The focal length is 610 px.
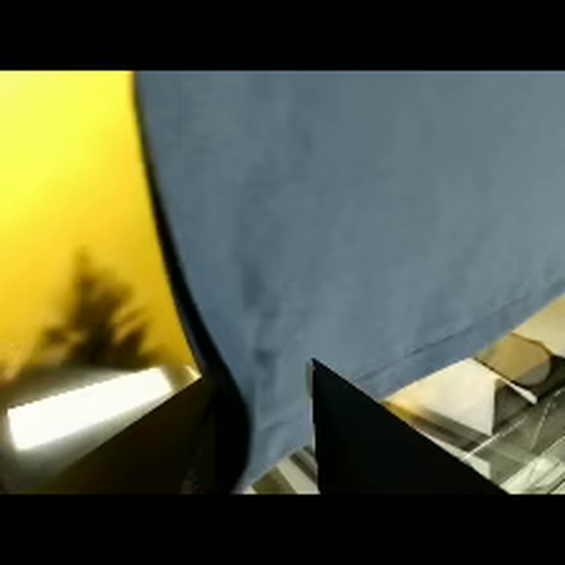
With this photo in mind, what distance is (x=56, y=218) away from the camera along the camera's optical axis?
0.14 m

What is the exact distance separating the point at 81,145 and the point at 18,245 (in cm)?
2.8

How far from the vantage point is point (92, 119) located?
0.453 ft

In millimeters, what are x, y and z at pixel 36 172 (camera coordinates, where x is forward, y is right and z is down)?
(137, -51, -27)

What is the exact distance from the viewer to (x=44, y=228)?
0.14 meters

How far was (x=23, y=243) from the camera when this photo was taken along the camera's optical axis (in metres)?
0.14

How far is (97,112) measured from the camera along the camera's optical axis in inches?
5.43

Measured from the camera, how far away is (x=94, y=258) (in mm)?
156

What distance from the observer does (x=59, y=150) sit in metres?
0.14

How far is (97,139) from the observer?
141 millimetres

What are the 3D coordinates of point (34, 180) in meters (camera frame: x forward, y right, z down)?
(0.137, -0.052, -0.025)

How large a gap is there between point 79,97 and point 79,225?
0.03 meters

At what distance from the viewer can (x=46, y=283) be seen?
0.499ft

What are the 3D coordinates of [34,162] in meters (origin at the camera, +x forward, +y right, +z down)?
(0.135, -0.051, -0.029)

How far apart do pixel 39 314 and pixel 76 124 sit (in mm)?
50
